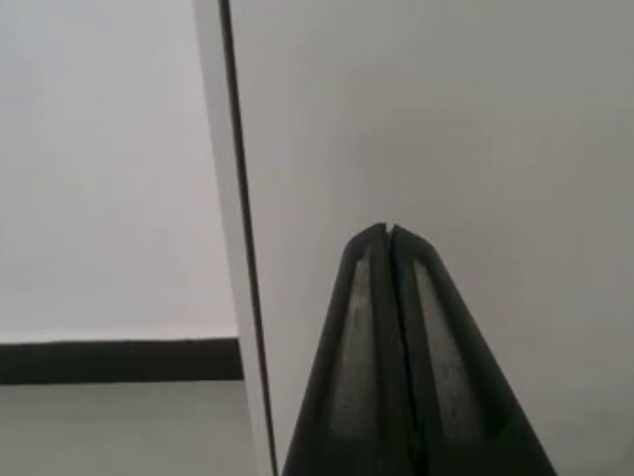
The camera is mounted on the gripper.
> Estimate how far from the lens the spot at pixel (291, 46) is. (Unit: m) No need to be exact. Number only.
0.22
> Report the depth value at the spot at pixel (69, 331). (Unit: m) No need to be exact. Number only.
0.71
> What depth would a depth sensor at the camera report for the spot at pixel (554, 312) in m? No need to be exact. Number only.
0.32
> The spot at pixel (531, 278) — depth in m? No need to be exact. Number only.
0.30
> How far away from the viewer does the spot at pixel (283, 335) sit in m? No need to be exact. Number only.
0.31
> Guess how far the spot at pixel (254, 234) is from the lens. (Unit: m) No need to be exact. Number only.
0.27
